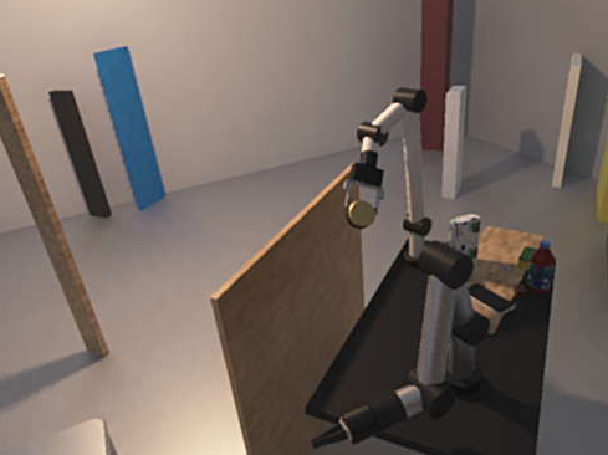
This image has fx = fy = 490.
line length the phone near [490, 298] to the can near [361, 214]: 0.51 m.
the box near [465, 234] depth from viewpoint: 1.68 m.
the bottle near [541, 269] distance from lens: 1.52 m.
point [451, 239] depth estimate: 1.70 m.
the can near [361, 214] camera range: 1.47 m.
